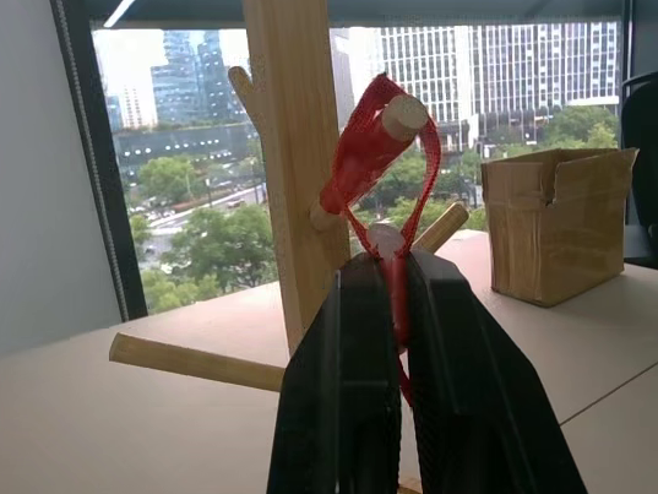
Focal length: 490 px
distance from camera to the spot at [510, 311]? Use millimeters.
523 mm.

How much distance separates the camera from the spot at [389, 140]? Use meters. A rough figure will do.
It's about 0.10 m away.

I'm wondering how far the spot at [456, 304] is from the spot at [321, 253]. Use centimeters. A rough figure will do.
~9 cm

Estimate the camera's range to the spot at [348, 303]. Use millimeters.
Depth: 75 mm.

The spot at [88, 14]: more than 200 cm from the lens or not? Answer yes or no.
no

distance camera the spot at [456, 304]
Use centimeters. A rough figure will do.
Around 7 cm.

